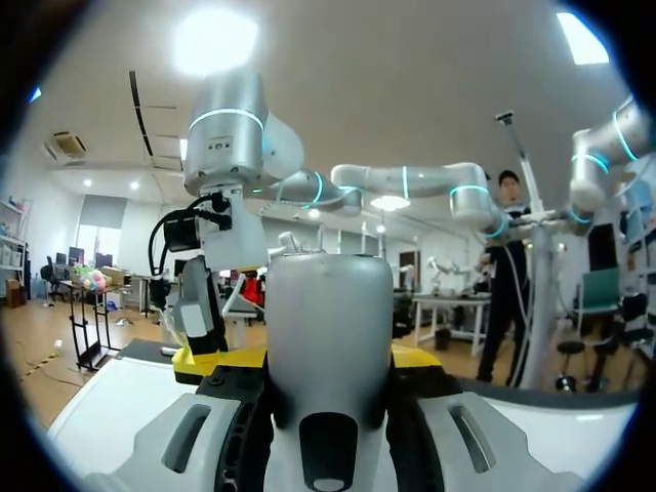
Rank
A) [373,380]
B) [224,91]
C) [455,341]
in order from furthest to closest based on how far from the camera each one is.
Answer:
[455,341]
[224,91]
[373,380]

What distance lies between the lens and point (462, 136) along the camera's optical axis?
2.00 metres

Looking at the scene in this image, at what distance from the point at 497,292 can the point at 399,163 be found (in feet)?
7.41

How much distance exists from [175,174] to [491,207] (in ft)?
13.30

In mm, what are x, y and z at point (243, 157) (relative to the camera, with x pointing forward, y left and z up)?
(196, 93, 100)

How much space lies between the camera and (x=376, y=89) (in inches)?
61.56

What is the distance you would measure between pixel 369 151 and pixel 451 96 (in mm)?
1367

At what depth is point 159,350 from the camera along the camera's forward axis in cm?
35.0

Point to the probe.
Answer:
[330, 328]

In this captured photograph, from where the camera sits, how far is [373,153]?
268.8 centimetres

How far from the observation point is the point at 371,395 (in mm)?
70

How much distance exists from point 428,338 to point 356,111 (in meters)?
3.46

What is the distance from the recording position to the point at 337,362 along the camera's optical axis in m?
0.07

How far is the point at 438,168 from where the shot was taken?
551 mm

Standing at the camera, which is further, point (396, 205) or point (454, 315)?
point (396, 205)

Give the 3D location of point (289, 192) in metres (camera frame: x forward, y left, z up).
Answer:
(0.469, 0.098, 0.138)

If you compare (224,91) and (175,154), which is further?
(175,154)

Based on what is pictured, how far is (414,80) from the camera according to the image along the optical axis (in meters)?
1.37
